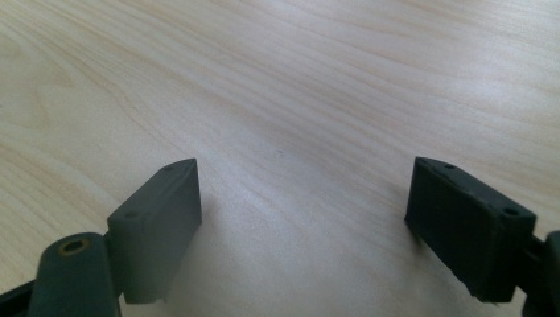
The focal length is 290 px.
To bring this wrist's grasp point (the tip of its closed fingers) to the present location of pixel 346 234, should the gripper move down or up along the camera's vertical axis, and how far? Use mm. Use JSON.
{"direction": "down", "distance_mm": 20}

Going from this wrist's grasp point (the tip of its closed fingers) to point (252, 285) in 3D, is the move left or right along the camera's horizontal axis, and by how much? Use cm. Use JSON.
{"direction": "left", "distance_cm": 1.7}

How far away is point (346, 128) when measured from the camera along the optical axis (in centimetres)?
12.2

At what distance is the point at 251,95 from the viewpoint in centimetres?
13.1

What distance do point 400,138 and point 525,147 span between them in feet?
0.165

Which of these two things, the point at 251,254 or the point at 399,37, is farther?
the point at 399,37

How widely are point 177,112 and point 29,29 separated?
0.108 metres

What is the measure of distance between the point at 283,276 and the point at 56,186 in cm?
9.3

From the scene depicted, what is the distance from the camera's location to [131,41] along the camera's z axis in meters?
0.150

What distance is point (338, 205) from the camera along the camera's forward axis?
10.5 cm

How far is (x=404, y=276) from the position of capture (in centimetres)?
9.3

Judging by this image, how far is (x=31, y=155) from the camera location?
116mm

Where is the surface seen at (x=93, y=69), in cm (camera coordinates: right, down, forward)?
(-9.2, -4.3, 14.0)

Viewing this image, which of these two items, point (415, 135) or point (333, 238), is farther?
point (415, 135)

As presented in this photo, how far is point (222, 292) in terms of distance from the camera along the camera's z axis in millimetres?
91

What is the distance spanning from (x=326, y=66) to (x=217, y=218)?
0.088 m

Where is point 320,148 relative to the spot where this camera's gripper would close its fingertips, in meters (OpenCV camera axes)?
(0.008, -0.010, 0.004)

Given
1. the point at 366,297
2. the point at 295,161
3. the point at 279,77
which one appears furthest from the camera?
the point at 279,77

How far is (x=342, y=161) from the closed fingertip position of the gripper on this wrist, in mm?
17

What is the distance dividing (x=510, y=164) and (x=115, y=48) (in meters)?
0.189

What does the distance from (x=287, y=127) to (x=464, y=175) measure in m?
0.067

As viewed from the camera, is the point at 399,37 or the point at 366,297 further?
the point at 399,37

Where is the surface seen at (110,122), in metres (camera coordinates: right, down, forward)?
(-0.074, -0.015, 0.124)

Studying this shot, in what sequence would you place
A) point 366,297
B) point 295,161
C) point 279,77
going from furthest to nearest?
point 279,77, point 295,161, point 366,297

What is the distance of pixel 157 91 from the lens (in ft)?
0.434

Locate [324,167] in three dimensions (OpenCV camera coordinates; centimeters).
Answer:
(1.8, 0.4, 11.3)

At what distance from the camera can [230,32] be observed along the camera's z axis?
153 mm
